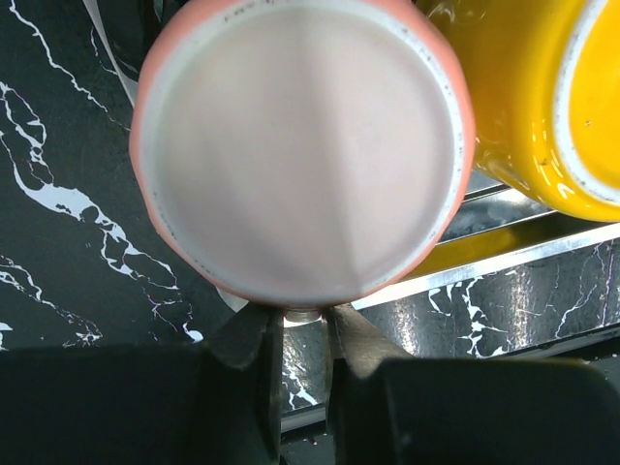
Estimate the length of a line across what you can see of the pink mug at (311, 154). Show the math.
Physical size ~ 7.6 cm
Edges: (130, 154), (473, 154)
Size in pixels = 473 - 130 = 343 px
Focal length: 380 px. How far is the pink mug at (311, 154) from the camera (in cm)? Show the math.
Distance from the camera = focal length * physical size / size in pixels = 380 * 7.6 / 343 = 8.4 cm
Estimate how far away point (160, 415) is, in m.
0.03
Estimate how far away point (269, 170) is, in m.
0.08
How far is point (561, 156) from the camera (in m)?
0.09
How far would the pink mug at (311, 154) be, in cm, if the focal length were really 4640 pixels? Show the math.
Distance from the camera = focal length * physical size / size in pixels = 4640 * 7.6 / 343 = 102.8 cm
